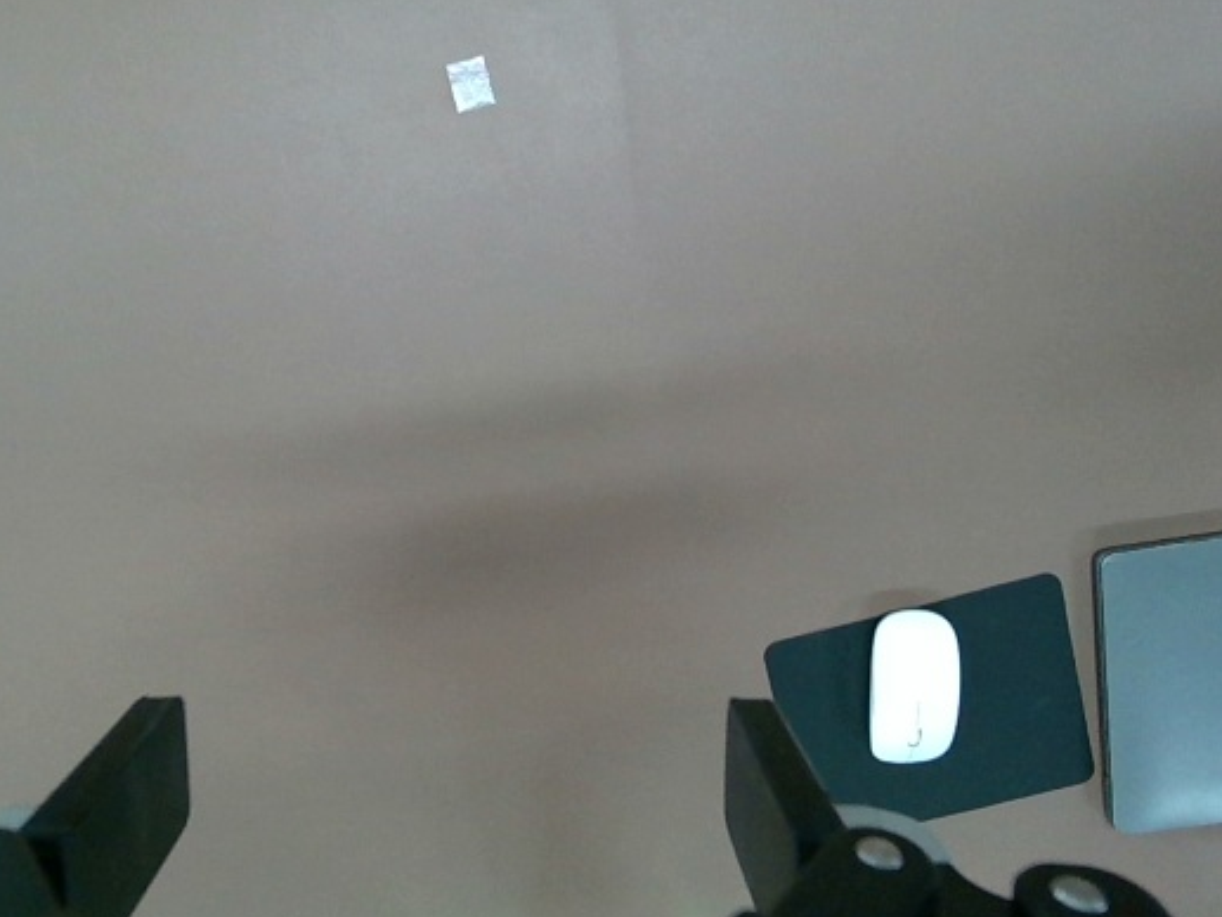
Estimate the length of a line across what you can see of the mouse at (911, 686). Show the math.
Actual span ≈ 5.8 cm
Edges: (871, 686), (958, 686)
Span in pixels = 958 − 871 = 87 px
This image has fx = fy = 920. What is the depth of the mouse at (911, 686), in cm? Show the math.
Depth = focal length × actual span / span in pixels = 920 × 5.8 / 87 = 61.3 cm
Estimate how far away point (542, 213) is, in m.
0.576
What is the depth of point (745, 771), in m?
0.136
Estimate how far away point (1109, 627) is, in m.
0.614
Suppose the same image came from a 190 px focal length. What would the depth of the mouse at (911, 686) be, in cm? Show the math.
Depth = focal length × actual span / span in pixels = 190 × 5.8 / 87 = 12.7 cm
